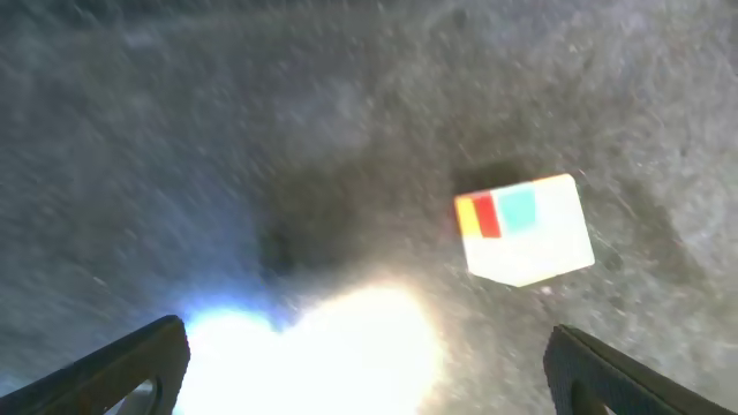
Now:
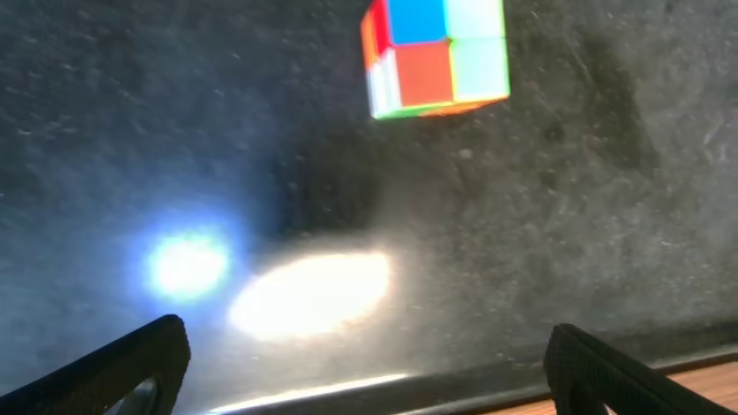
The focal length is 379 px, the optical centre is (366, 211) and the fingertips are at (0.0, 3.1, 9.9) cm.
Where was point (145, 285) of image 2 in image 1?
out of view
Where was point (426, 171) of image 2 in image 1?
[517, 309]
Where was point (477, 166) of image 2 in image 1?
[557, 299]
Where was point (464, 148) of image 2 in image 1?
[544, 285]
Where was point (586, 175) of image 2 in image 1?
[647, 295]
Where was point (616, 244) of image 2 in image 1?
[685, 352]
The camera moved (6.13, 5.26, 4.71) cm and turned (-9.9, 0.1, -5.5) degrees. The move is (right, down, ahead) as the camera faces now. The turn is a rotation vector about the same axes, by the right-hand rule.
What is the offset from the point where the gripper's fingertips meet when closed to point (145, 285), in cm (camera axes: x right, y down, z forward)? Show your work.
Same point in image 1: out of view, so can't triangulate
Depth by eye: about 19.0 cm
Right of the camera: about -11.2 cm
Down from the camera: about 3.8 cm
From the fingertips = (right, down, depth) - fingertips = (-11.2, 3.8, 19.0) - (0.0, 3.1, 9.9) = (-11.2, 0.7, 9.1) cm
Between the fingers? no
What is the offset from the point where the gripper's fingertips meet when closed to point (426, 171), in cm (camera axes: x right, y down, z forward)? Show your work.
Same point in image 1: (517, 309)
Lens distortion: small
Corrected for the turn = (517, 309) rotated by (9.9, -0.1, 5.5) degrees = (505, 255)
Shift in y = 255 - 171 = 84 px
Pixels from centre = 255 - 211 = 44 px
Depth = (focal length * move down - pixels from centre * move ahead) / shift = (379 * 5.26 - 44 * 4.71) / 84 = (1993.54 - 207.24) / 84 = 1786.3 / 84 = 21.3 cm
Right of the camera = (x - centre x) * depth / focal length = (426 - 366) * 21.3 / 379 = 3.4 cm
Down from the camera = (y - centre y) * depth / focal length = (171 - 211) * 21.3 / 379 = -2.2 cm
From the fingertips = (right, down, depth) - fingertips = (3.4, -2.2, 21.3) - (0.0, 3.1, 9.9) = (3.4, -5.3, 11.4) cm
Between the fingers? no
